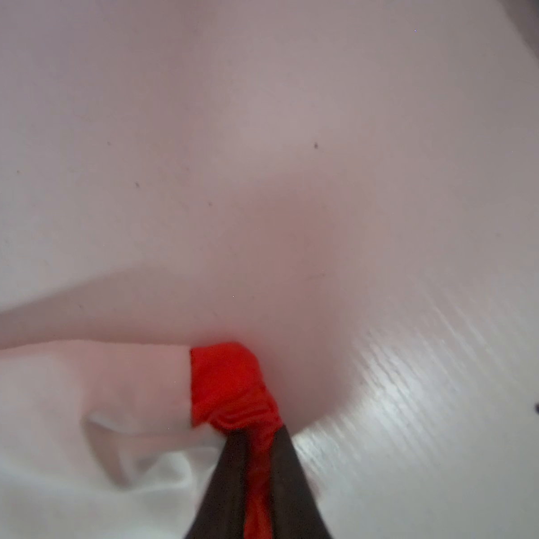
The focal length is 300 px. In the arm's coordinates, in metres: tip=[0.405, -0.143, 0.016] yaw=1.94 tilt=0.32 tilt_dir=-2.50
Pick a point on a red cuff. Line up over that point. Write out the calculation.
Red cuff: at (231, 399)
Where the gripper would land: (265, 441)
Offset right in the image ≈ -0.009 m
Offset up in the image ≈ 0.018 m
Image right, in the arm's axes = (cos(yaw), sin(yaw)) = (cos(1.94), sin(1.94)) = (-0.361, 0.933)
Image up, in the arm's axes = (-sin(yaw), cos(yaw)) = (-0.933, -0.361)
Move = offset right × image right + offset up × image up = -0.009 × (-0.361, 0.933) + 0.018 × (-0.933, -0.361) = (-0.014, -0.015) m
Target = tip + move = (0.405, -0.143) + (-0.014, -0.015) = (0.391, -0.158) m
Length of the move = √((-0.014)² + (-0.015)²) = 0.021 m
Lined up to begin with (within 0.02 m)? 0.021 ≥ 0.02, so no
